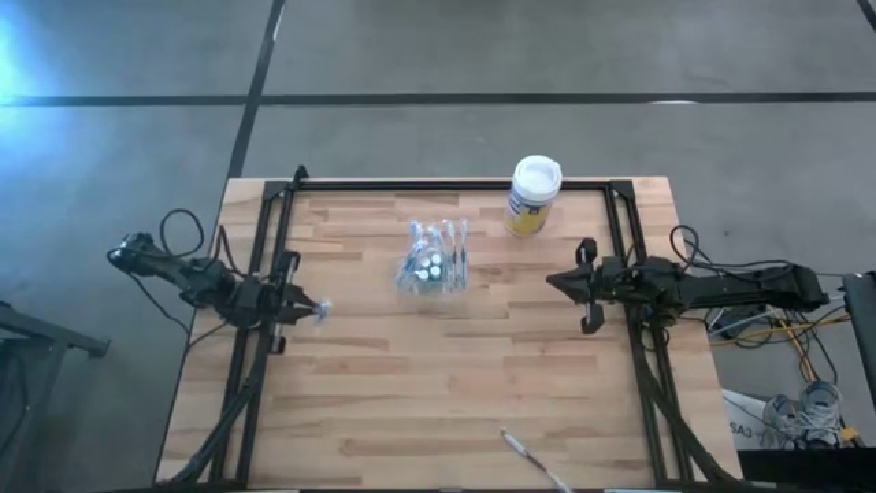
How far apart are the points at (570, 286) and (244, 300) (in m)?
0.59
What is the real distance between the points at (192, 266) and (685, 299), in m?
0.89
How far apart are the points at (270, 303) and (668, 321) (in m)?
0.79
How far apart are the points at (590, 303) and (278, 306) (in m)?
0.58
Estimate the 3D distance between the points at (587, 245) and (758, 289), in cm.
31.4
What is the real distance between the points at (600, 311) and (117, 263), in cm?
94.3
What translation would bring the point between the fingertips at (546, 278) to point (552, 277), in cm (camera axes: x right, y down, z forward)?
1.0, -0.3, -0.5
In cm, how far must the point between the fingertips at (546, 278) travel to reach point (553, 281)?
1.5
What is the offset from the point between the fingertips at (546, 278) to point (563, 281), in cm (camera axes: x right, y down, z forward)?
2.9, 0.5, -1.1
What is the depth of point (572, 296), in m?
0.87
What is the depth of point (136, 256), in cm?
82.5
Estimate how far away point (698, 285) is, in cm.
84.3
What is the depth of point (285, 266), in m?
0.77
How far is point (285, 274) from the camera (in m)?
0.78
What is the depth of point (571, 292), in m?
0.86
